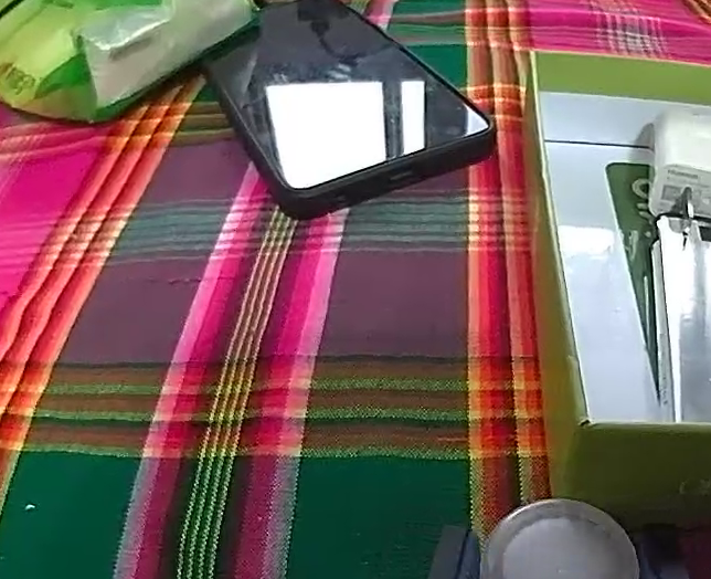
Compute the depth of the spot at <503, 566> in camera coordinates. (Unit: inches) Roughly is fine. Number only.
4
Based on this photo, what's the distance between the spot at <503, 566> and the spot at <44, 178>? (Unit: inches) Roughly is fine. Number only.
9
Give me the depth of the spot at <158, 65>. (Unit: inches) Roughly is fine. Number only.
10
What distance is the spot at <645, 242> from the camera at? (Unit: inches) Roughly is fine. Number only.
7
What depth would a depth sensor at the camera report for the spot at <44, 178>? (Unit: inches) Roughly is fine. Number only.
10
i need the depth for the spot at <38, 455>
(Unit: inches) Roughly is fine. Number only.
6
